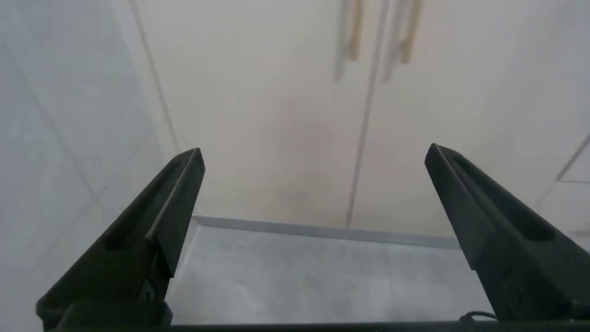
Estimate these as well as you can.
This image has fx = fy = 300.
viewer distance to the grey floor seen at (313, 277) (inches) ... 30.2
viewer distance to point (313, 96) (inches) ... 20.7
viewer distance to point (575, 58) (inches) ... 18.1
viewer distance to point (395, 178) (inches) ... 25.0
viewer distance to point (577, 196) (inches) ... 25.1
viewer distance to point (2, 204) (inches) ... 12.6
